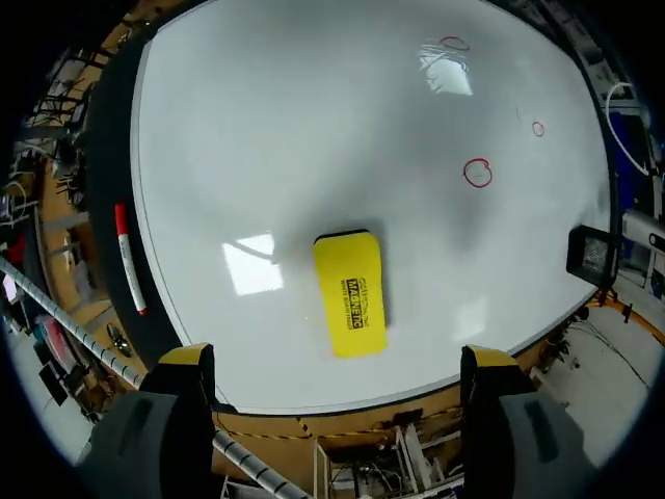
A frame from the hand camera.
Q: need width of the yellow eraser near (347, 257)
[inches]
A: roughly 1.8in
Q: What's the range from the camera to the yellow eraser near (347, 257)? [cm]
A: Depth: 16.4cm.
